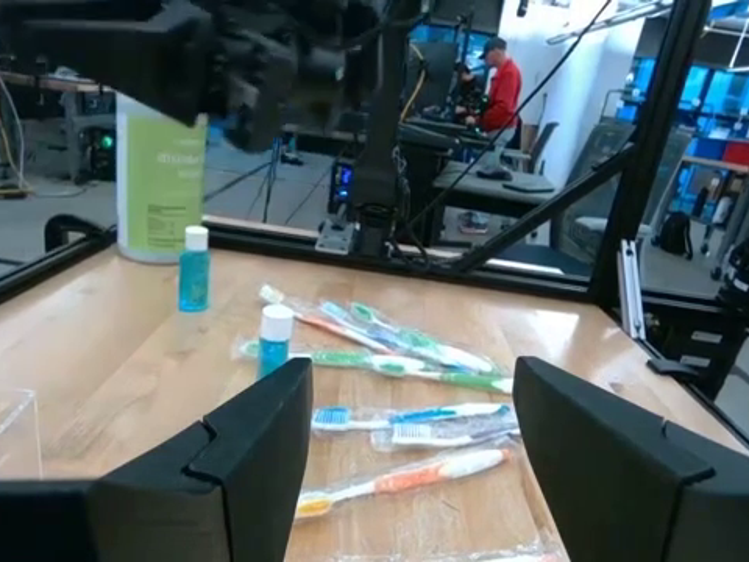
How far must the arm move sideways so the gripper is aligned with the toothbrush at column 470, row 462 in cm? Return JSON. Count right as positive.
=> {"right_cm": 6.7}
